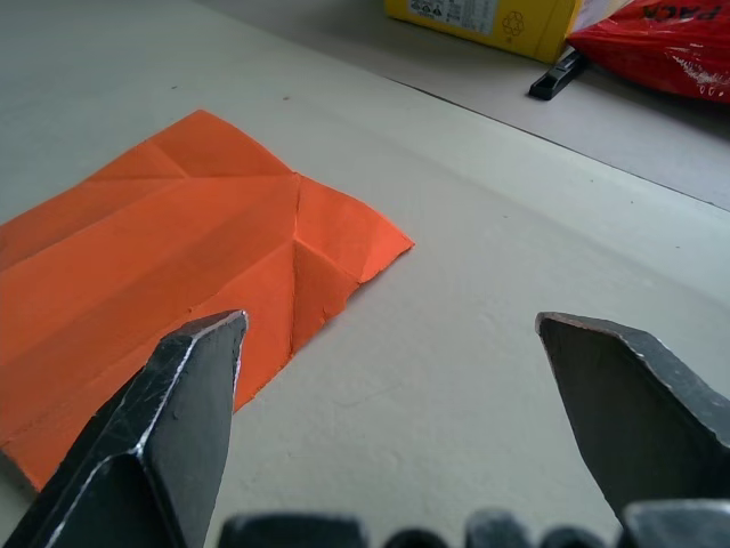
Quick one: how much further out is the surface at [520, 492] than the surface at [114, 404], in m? Approximately 0.061 metres.
